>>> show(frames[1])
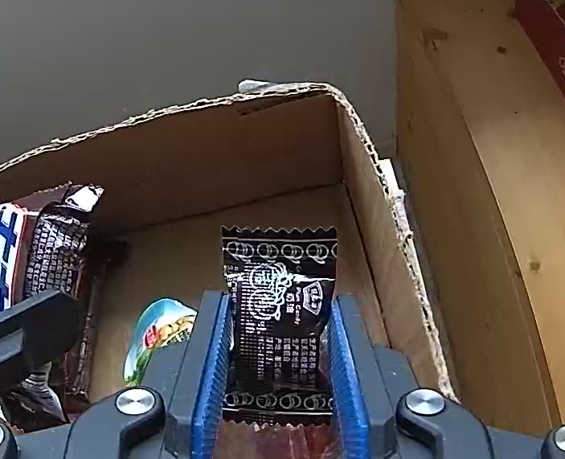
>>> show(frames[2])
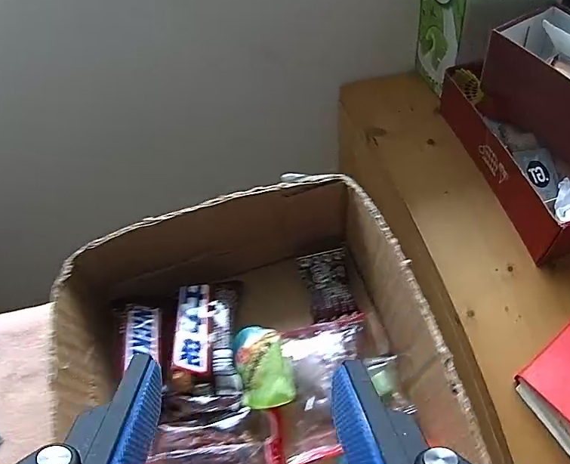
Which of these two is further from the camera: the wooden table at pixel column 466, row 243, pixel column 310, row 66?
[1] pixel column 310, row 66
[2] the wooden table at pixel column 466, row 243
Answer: 1
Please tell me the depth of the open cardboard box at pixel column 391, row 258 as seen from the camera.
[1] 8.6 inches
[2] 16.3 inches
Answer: 1
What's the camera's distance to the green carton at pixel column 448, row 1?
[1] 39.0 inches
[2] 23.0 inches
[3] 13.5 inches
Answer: 2
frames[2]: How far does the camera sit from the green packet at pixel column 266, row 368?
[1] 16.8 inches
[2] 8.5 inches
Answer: 2
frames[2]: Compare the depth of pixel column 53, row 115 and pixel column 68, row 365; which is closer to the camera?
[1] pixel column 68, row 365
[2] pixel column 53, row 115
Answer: 1
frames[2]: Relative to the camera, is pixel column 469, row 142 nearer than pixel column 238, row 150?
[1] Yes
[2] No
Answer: 1
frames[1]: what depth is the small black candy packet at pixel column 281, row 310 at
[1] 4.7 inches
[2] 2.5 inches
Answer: 1
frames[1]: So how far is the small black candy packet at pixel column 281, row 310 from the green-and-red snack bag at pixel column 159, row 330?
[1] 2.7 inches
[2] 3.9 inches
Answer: 1
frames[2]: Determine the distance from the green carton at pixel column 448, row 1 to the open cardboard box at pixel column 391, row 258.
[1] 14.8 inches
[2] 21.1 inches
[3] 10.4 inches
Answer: 2
